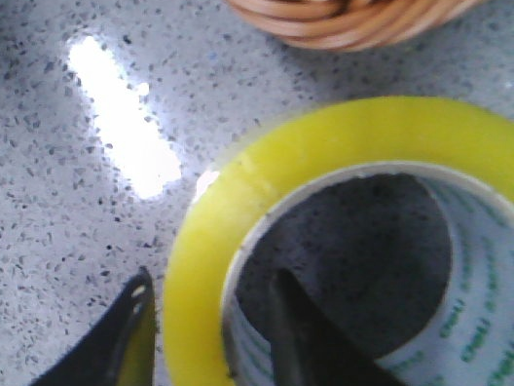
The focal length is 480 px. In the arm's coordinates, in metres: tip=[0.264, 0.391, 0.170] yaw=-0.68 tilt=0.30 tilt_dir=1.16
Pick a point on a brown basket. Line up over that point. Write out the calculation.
Brown basket: pixel (333, 2)
Spot straight below the gripper: (209, 307)
Gap right in the picture ≈ 0.026 m
Gap up in the picture ≈ 0.065 m
Picture right, in the arm's axes = (cos(yaw), sin(yaw)) = (cos(-0.68), sin(-0.68)) = (0.778, -0.629)
Picture up, in the arm's axes = (-sin(yaw), cos(yaw)) = (0.629, 0.778)
Move = gap right × picture right + gap up × picture up = 0.026 × (0.778, -0.629) + 0.065 × (0.629, 0.778) = (0.061, 0.034) m
New position = tip + move = (0.264, 0.391) + (0.061, 0.034) = (0.325, 0.425) m
Length of the move = √(0.061² + 0.034²) = 0.070 m
Lined up before moving (within 0.02 m)? 0.070 ≥ 0.02, so no
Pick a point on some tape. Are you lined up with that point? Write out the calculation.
Tape: pixel (457, 146)
Spot straight below the gripper: (209, 307)
Gap right in the picture ≈ 0.054 m
Gap up in the picture ≈ 0.038 m
Picture right, in the arm's axes = (cos(yaw), sin(yaw)) = (cos(-0.68), sin(-0.68)) = (0.778, -0.629)
Picture up, in the arm's axes = (-sin(yaw), cos(yaw)) = (0.629, 0.778)
Move = gap right × picture right + gap up × picture up = 0.054 × (0.778, -0.629) + 0.038 × (0.629, 0.778) = (0.066, -0.004) m
New position = tip + move = (0.264, 0.391) + (0.066, -0.004) = (0.330, 0.387) m
Length of the move = √(0.066² + (-0.004)²) = 0.066 m
Lined up (within 0.02 m)? 0.066 ≥ 0.02, so no
